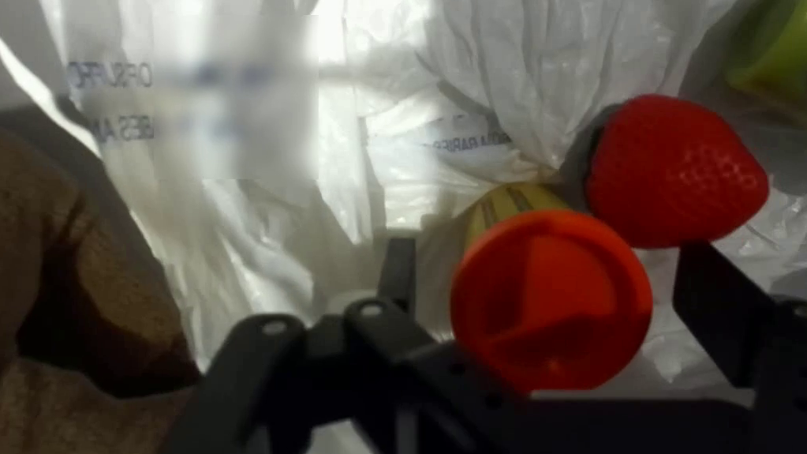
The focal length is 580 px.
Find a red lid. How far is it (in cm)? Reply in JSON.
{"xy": [552, 294], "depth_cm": 14.8}
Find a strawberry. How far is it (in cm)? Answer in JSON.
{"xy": [678, 180], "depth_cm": 15.3}
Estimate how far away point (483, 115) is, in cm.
18.0
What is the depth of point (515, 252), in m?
0.14
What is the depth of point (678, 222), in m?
0.16
